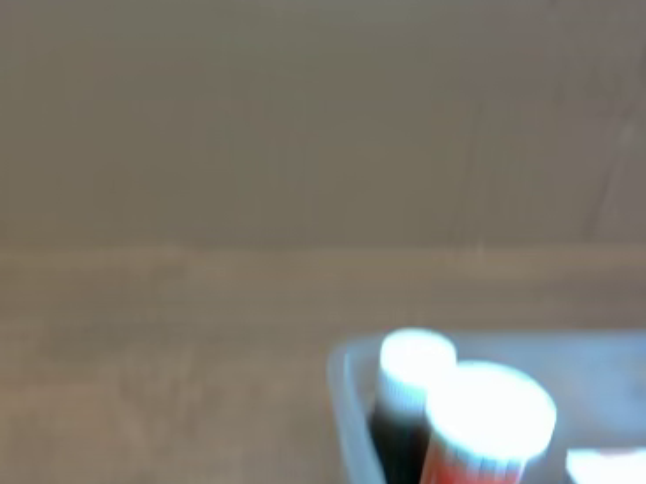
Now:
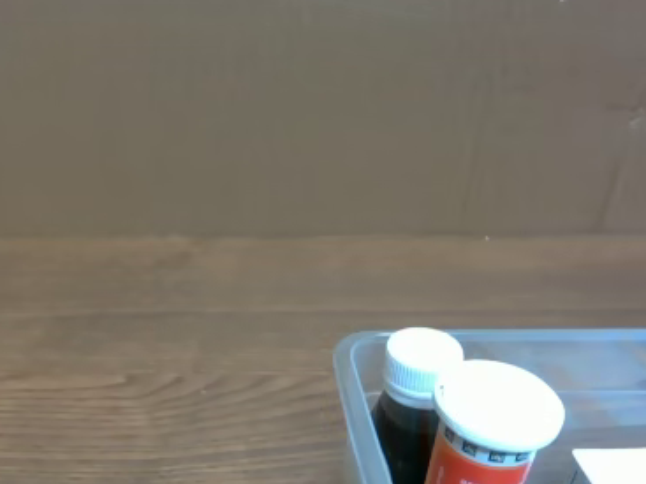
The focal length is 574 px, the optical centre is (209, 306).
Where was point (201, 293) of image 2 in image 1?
[196, 302]
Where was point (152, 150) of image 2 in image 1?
[147, 161]
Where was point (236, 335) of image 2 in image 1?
[231, 344]
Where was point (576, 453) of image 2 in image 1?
[569, 456]
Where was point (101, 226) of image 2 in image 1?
[96, 236]
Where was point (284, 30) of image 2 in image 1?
[277, 43]
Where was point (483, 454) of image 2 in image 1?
[475, 460]
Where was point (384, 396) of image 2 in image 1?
[377, 404]
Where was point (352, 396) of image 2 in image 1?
[346, 404]
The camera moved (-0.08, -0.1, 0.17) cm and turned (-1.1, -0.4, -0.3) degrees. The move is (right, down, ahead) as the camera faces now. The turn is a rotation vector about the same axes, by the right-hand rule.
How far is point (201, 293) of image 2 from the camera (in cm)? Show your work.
Same point in image 1: (196, 302)
Lens distortion: small
Without the rotation = (196, 302) rotated by (1.1, 0.4, 0.3) degrees = (200, 291)
Disparity in y = 291 - 293 = -2 px, too small to triangulate
Depth by eye ≈ 51.2 cm
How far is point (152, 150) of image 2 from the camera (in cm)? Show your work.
Same point in image 1: (147, 161)
Lens distortion: small
Without the rotation = (147, 161) rotated by (1.1, 0.4, 0.3) degrees = (152, 149)
Disparity in y = 149 - 150 = -1 px, too small to triangulate
Depth by eye ≈ 58.3 cm
